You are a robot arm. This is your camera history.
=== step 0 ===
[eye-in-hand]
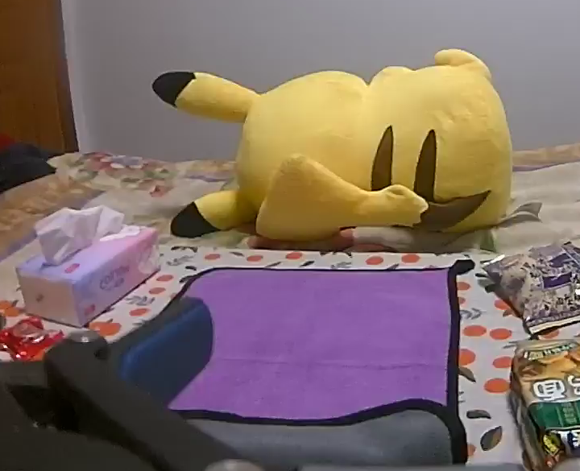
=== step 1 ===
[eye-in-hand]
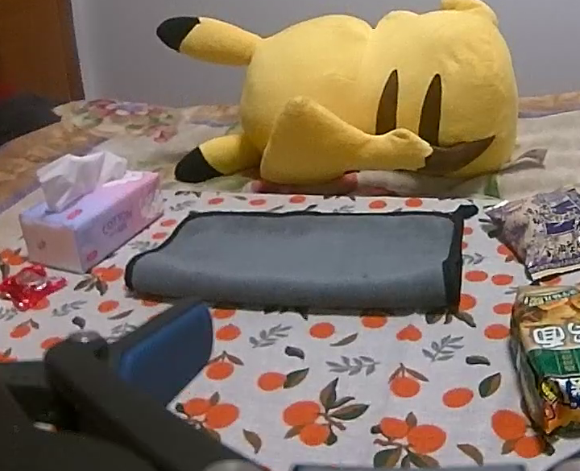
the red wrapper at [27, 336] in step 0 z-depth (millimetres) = 557
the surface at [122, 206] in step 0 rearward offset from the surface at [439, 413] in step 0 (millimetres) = 655
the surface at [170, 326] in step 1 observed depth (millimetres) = 118
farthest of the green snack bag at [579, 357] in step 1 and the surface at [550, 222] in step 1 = surface at [550, 222] in step 1
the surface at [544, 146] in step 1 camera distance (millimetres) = 829
